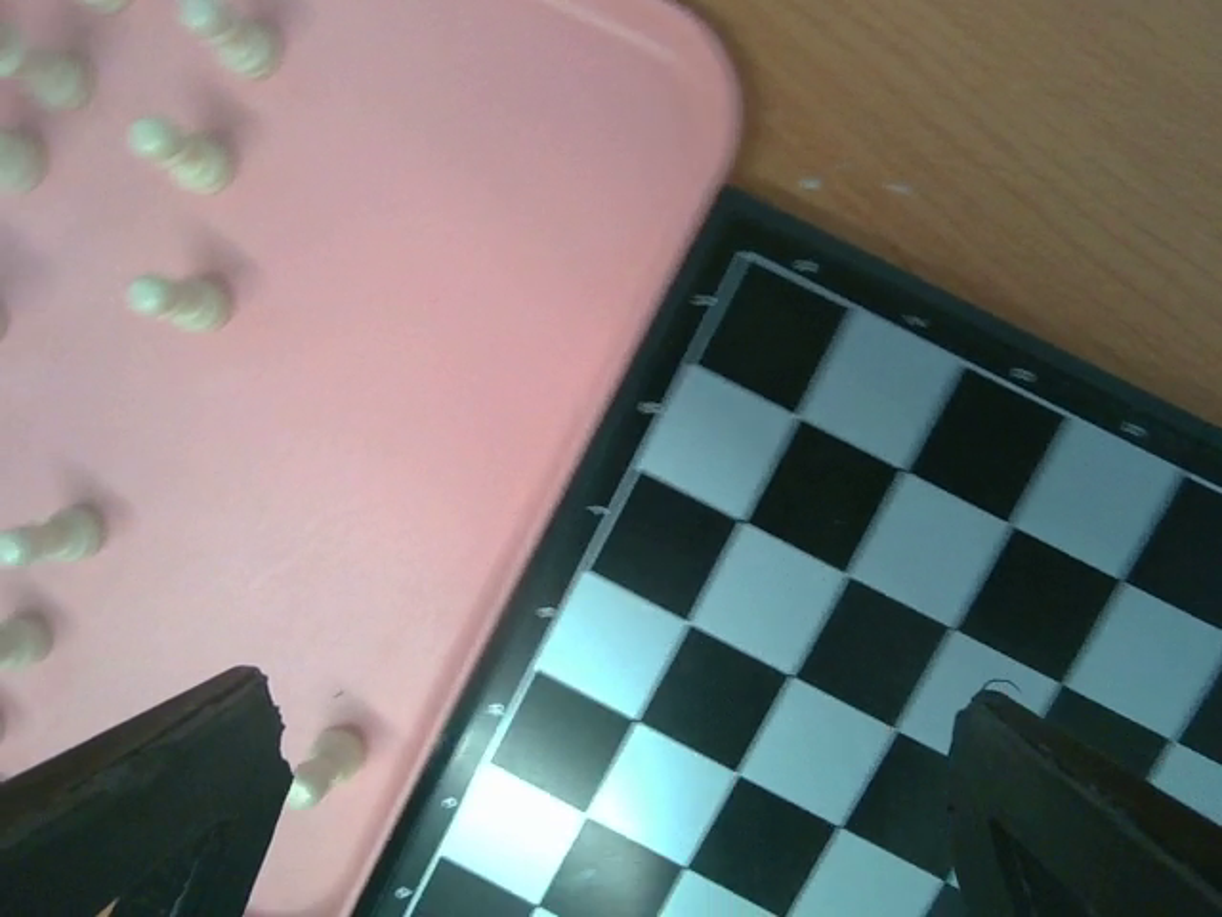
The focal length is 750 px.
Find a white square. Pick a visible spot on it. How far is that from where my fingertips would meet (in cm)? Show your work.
Where the fingertips would meet: at (620, 722), depth ≈ 9.5 cm
White square: at (1148, 663), depth ≈ 19.6 cm
Forward = object depth - fingertip depth = 19.6 - 9.5 = 10.1 cm
Right of the fingertips ≈ 14.1 cm
Down from the fingertips ≈ 2.1 cm
Straight-line distance = √(forward² + right² + down²) = √(10.1² + 14.1² + 2.1²) = 17.5 cm
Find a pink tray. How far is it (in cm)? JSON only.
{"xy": [455, 220], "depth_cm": 21.7}
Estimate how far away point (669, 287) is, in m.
0.201
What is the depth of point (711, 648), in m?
0.205
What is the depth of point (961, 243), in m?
0.209
